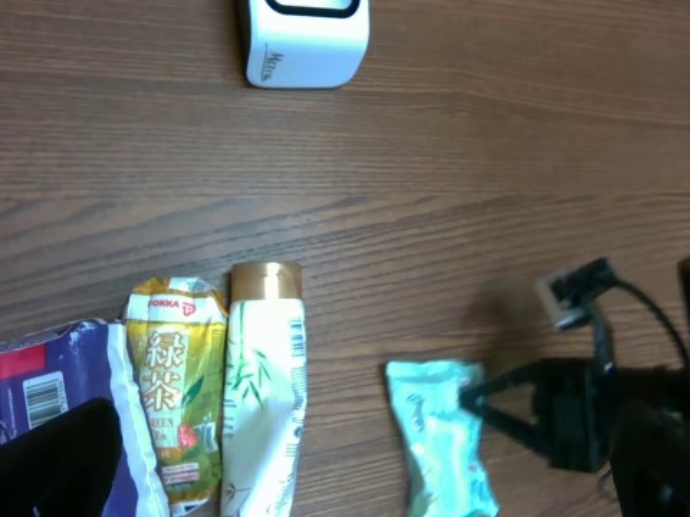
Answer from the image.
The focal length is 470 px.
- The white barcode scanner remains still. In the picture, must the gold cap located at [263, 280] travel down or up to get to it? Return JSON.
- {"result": "up"}
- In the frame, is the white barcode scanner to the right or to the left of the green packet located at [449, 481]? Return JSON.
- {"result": "left"}
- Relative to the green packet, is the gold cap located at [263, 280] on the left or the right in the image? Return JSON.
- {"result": "left"}
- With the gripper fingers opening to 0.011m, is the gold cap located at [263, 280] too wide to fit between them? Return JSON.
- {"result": true}
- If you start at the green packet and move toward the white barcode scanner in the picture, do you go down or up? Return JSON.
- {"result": "up"}
